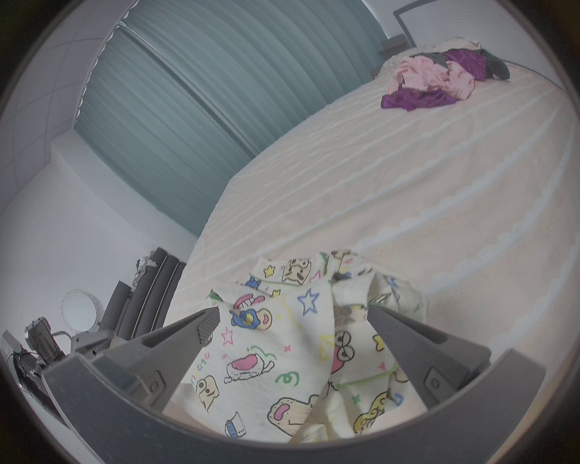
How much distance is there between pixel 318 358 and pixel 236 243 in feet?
1.221

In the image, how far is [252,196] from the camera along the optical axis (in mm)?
582

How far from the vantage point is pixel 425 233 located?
0.456 feet

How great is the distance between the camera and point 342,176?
298 millimetres

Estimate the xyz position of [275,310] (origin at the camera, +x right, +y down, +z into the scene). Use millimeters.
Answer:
(-14, 79, 150)

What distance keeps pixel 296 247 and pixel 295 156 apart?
1.441 feet

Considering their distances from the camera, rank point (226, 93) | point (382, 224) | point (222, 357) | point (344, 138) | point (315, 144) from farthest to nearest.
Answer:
1. point (226, 93)
2. point (315, 144)
3. point (344, 138)
4. point (382, 224)
5. point (222, 357)

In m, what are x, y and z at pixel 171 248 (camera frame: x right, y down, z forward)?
(-1.613, 0.212, 1.816)

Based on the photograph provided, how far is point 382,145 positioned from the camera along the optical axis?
27.4 cm

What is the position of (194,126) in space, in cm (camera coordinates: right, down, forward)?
(-94.2, -105.2, 122.2)

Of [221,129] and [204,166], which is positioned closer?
[221,129]

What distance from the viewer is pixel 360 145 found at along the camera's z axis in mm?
327

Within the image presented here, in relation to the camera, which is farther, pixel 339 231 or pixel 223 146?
pixel 223 146

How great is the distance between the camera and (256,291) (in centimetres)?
21.5

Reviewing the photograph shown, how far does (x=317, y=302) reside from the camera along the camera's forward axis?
128mm

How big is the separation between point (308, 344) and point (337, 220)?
178mm

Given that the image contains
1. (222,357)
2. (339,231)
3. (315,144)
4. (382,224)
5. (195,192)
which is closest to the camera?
(222,357)

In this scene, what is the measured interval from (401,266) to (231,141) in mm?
1712

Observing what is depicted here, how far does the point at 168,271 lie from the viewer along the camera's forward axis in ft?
5.388

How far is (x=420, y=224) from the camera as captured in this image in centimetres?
14.7

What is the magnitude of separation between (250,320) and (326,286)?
0.319 feet

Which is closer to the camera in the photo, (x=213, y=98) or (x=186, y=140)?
(x=213, y=98)

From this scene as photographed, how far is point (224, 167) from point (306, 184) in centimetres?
154.5
